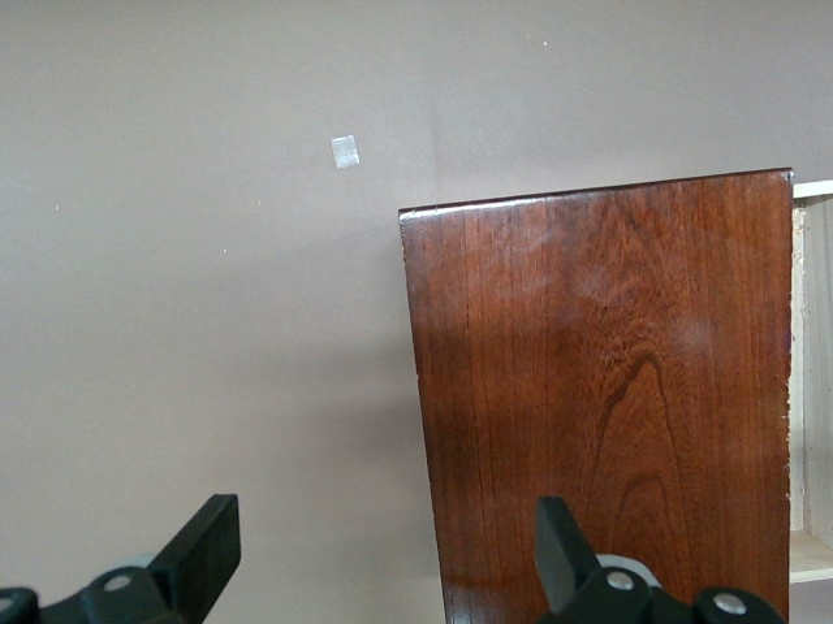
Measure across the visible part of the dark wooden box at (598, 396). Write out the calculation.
Real span ≈ 25.5 cm
Endpoints: (419, 396), (788, 396)
Apparent span = 788 − 419 = 369 px
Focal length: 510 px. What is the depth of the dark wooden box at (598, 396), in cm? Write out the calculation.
Depth = focal length × real span ÷ apparent span = 510 × 25.5 ÷ 369 = 35.2 cm
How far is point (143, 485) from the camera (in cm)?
58.2
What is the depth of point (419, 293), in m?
0.34
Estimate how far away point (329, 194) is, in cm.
52.7
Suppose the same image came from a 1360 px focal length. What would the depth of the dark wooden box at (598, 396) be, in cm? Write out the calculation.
Depth = focal length × real span ÷ apparent span = 1360 × 25.5 ÷ 369 = 94.0 cm
